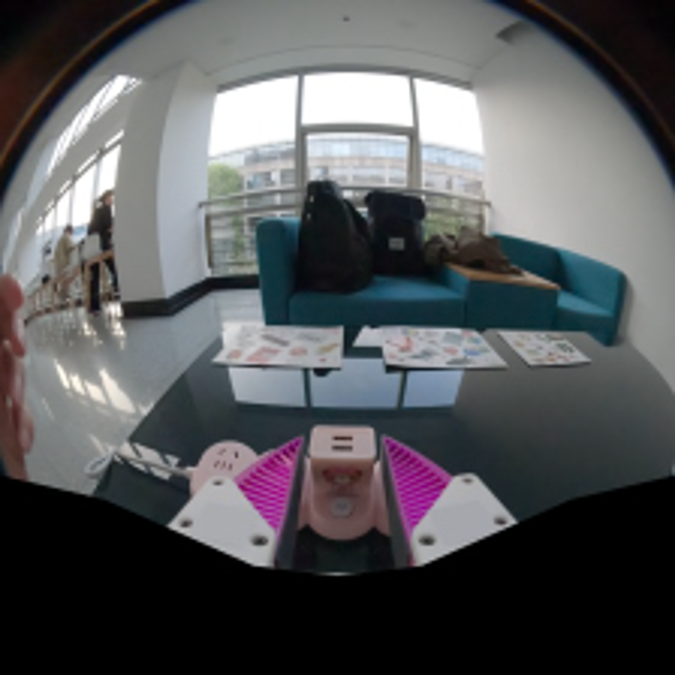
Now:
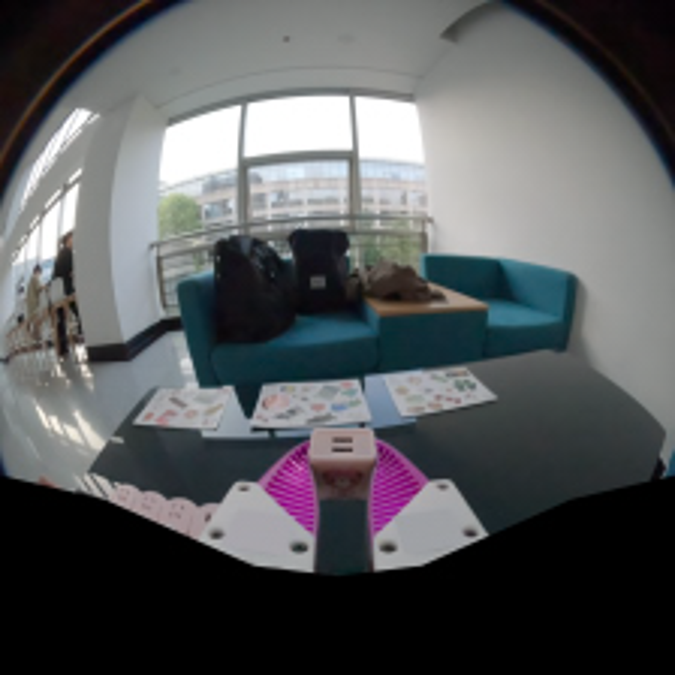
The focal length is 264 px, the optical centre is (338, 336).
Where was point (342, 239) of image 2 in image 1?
[418, 205]
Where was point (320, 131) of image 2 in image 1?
[380, 106]
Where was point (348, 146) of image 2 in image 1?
[408, 123]
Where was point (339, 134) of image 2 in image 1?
[399, 111]
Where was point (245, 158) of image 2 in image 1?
[303, 125]
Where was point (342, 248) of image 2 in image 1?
[420, 214]
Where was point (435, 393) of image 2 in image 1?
[546, 350]
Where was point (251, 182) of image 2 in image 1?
[309, 148]
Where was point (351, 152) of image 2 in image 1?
[412, 129]
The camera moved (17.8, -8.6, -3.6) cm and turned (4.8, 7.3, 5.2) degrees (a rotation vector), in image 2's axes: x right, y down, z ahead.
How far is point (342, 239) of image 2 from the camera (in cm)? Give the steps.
Same point in image 1: (418, 205)
Lens distortion: too large to triangulate
Depth ≈ 130.1 cm
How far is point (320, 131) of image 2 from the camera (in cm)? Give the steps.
Same point in image 1: (380, 106)
Lens distortion: too large to triangulate
Depth ≈ 236.3 cm
